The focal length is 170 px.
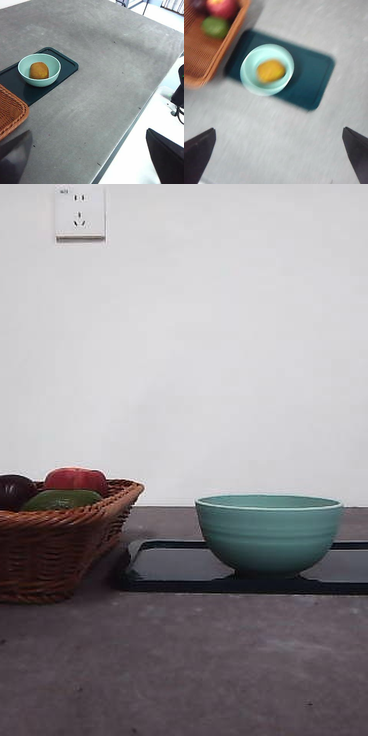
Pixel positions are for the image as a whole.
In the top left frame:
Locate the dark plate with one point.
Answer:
(65, 64)

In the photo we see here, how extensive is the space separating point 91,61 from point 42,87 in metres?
0.220

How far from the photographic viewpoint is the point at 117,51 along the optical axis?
728 millimetres

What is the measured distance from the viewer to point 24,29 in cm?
73.5

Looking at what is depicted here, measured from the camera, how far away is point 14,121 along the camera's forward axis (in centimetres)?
37.7

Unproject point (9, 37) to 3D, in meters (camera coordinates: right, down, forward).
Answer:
(-0.325, -0.217, 0.685)

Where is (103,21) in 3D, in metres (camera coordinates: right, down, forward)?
(0.059, -0.352, 0.879)

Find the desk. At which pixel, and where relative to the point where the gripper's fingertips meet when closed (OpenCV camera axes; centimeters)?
(110, 57), offset (7.4, -16.8, 56.9)

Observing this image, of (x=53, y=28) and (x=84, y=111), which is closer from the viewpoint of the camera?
(x=84, y=111)

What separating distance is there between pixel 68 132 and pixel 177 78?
1.519 feet

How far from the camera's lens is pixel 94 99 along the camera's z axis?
53.3 centimetres

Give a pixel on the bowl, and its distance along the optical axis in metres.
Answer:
(25, 69), 0.535 metres

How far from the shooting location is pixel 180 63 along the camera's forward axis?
2.424 feet

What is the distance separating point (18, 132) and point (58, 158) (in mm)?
121

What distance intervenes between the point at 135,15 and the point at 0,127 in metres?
0.885

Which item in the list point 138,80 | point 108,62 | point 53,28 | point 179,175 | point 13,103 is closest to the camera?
point 179,175

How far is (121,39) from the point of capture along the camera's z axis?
0.793m

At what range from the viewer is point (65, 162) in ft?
1.306

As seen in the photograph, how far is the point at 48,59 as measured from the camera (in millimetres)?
562
